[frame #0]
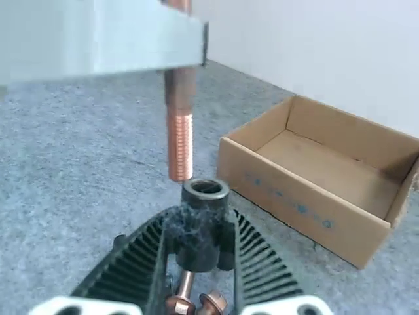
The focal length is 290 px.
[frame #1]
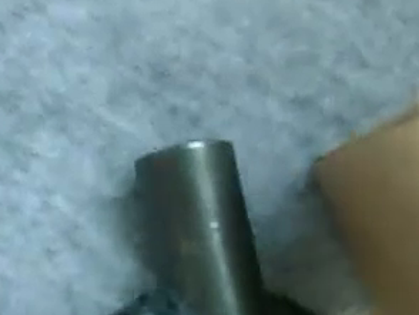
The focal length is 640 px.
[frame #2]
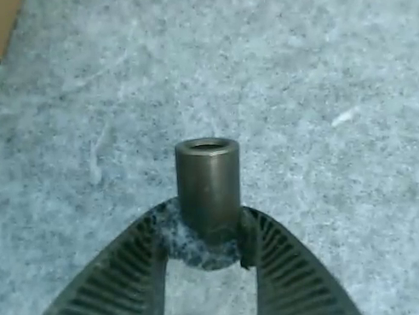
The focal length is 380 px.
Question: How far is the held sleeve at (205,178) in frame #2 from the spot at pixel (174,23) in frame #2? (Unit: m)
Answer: Roughly 0.092 m.

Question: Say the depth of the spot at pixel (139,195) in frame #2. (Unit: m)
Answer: About 0.158 m from the camera.

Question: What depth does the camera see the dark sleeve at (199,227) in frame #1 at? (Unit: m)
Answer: About 0.097 m from the camera.

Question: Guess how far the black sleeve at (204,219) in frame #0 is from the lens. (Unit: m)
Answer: Around 0.107 m.

